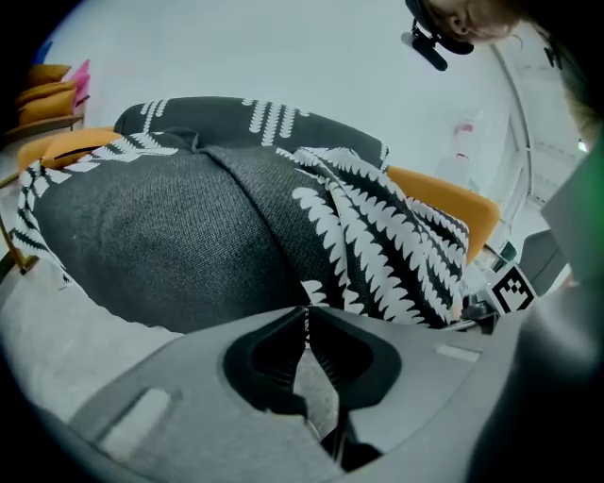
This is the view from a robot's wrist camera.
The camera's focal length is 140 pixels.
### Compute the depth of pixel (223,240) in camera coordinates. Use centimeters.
I'd estimate 13.4 centimeters.

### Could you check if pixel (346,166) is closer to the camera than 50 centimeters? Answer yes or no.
yes

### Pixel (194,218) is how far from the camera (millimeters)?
It's roughly 131 millimeters from the lens.

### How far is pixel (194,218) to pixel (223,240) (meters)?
It comes to 0.042 meters.

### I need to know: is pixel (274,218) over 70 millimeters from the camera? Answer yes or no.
yes

